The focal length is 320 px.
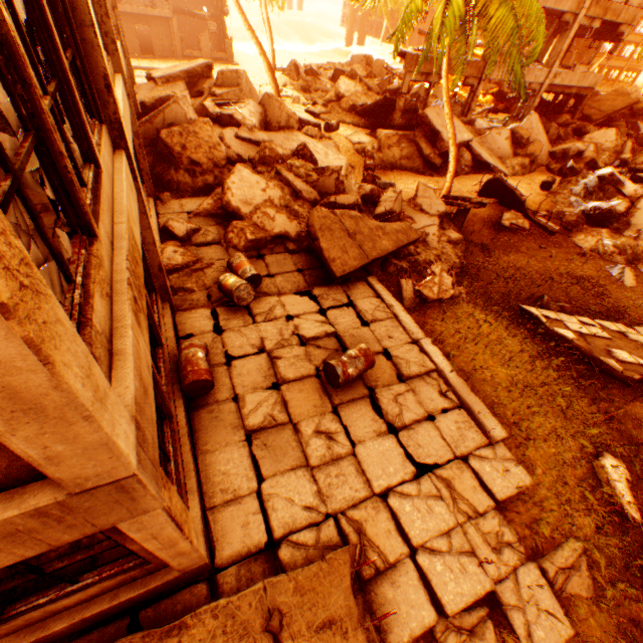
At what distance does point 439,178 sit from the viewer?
52.9 ft

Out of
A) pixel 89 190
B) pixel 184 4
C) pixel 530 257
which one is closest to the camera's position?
pixel 89 190

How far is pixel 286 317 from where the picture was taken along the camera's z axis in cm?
757

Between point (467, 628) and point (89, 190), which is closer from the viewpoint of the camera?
point (89, 190)

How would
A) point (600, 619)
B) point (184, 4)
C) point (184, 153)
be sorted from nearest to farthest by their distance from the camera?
point (600, 619)
point (184, 153)
point (184, 4)

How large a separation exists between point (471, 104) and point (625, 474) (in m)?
19.5

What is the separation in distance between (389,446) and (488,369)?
3365 mm

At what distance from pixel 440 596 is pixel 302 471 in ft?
8.03

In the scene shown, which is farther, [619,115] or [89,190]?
[619,115]

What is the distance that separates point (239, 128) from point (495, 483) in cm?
1406

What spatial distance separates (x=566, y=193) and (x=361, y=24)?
70211mm

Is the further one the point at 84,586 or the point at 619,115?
the point at 619,115

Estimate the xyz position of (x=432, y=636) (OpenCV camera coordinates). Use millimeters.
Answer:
(1437, 4076, 4160)

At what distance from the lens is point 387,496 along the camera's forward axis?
5164 millimetres

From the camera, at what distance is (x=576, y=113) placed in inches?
862

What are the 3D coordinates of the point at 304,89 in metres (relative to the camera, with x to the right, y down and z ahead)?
(-1.18, -16.51, 22.92)

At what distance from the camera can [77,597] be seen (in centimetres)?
340

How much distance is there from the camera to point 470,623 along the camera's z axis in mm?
4238

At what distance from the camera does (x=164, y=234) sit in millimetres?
9242

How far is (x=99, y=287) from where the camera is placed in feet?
7.75

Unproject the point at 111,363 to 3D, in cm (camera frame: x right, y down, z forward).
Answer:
(-146, 29, 223)

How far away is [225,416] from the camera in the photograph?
570cm

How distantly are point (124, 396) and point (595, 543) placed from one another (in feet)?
22.9
